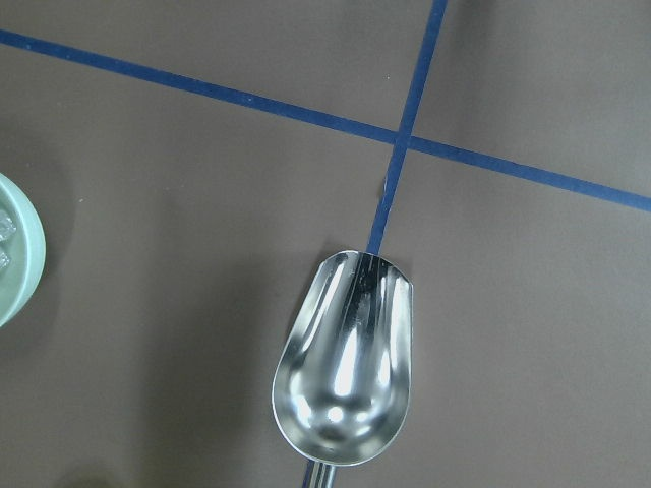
Estimate the camera's range to the spot at pixel (x=378, y=230). Measure in m. Tell me briefly.
0.358 m or so.

Estimate the camera's range to the spot at pixel (x=112, y=398). Measure in m. Tell me briefly.
0.367 m or so.

Estimate the camera's range to the spot at pixel (x=236, y=178). Measure in m. Tell me briefly.
0.355 m or so.

Estimate the camera's range to the spot at pixel (x=5, y=16). Measure in m. Tell me briefly.
0.347 m or so.

Estimate the camera's range to the spot at pixel (x=220, y=413). Measure in m. Tell me briefly.
0.368 m or so.

